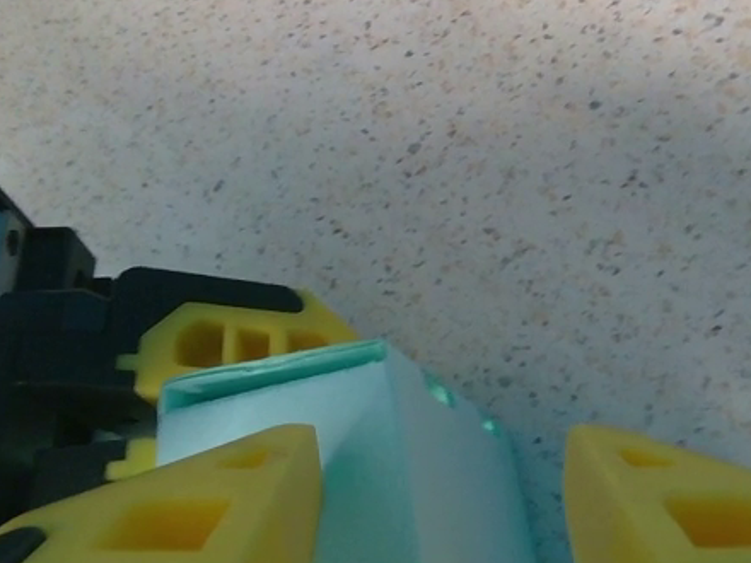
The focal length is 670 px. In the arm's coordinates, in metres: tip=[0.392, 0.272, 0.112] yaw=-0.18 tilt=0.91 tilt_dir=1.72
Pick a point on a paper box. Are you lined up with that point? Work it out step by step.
Paper box: at (429, 493)
Spot straight below the gripper: (583, 469)
Offset right in the picture ≈ -0.008 m
Offset up in the picture ≈ -0.005 m
Picture right, in the arm's axes = (cos(yaw), sin(yaw)) = (cos(-0.18), sin(-0.18)) = (0.984, -0.179)
Picture up, in the arm's axes = (-sin(yaw), cos(yaw)) = (0.179, 0.984)
Move = offset right × picture right + offset up × picture up = -0.008 × (0.984, -0.179) + (-0.005) × (0.179, 0.984) = (-0.009, -0.003) m
New position = tip + move = (0.392, 0.272) + (-0.009, -0.003) = (0.383, 0.269) m
Distance to move = √((-0.009)² + (-0.003)²) = 0.009 m
Lined up (within 0.02 m)? 0.009 < 0.02, so yes
